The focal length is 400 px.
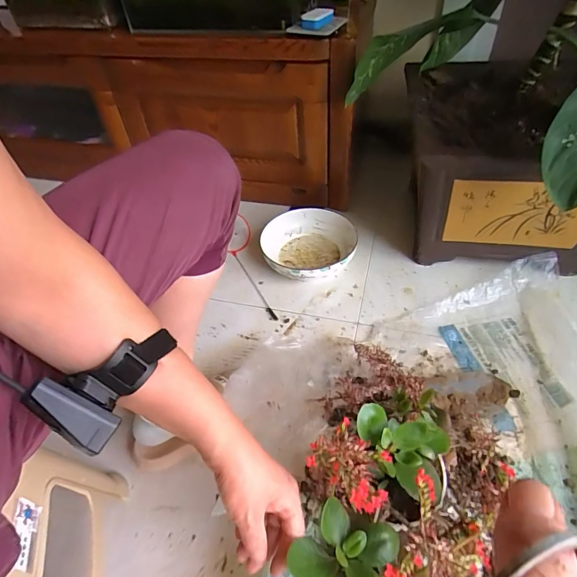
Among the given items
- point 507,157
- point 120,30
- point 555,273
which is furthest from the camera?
point 120,30

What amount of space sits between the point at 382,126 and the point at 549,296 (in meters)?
0.735

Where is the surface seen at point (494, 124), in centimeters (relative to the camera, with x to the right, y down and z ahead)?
(36.9, -29.5, 70.3)

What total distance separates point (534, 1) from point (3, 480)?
110.6 centimetres

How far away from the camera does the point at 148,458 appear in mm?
628

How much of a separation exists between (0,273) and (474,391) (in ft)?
2.251

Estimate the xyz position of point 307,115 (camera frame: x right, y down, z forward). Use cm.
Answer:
(4.4, -40.2, 91.2)

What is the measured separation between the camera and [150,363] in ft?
1.081

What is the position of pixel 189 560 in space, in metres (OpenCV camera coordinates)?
(-0.138, 0.379, 0.565)

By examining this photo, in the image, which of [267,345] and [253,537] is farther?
[267,345]

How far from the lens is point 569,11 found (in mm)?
666

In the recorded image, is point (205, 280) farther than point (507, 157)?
No

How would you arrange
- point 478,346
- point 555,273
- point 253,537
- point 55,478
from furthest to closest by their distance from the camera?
point 555,273
point 478,346
point 55,478
point 253,537

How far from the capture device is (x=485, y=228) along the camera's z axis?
0.802 meters

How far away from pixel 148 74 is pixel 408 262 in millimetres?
768

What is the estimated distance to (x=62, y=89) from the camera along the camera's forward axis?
1.059m

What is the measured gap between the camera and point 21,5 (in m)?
0.995

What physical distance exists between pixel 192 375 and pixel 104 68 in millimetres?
962

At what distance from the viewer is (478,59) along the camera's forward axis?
0.903 m

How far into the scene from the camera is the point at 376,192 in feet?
3.888

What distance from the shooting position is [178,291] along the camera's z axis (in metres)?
0.471

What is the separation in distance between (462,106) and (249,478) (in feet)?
2.563

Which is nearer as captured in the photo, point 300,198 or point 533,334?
point 533,334
